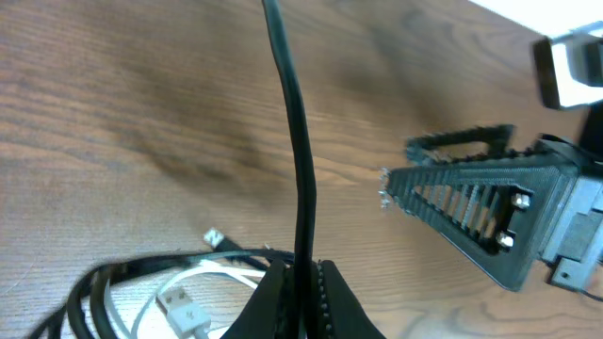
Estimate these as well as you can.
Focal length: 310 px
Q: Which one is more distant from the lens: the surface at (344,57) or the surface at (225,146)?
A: The surface at (344,57).
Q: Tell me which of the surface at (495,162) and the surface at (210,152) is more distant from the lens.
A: The surface at (210,152).
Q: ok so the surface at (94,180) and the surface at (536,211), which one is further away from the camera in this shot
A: The surface at (94,180).
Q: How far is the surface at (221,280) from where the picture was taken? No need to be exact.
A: 0.32 metres.
